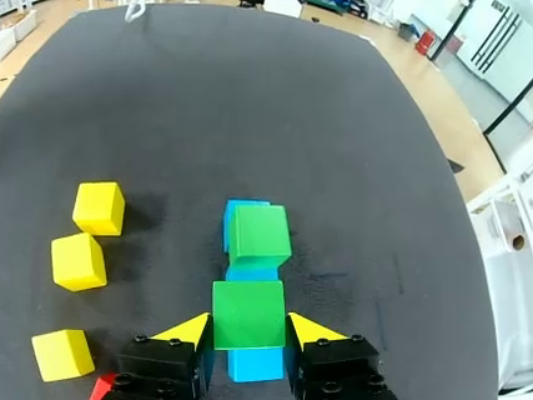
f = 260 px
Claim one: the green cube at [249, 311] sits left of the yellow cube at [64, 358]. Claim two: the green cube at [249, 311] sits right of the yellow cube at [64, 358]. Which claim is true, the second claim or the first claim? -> The second claim
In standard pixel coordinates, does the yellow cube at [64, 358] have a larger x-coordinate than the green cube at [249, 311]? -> No
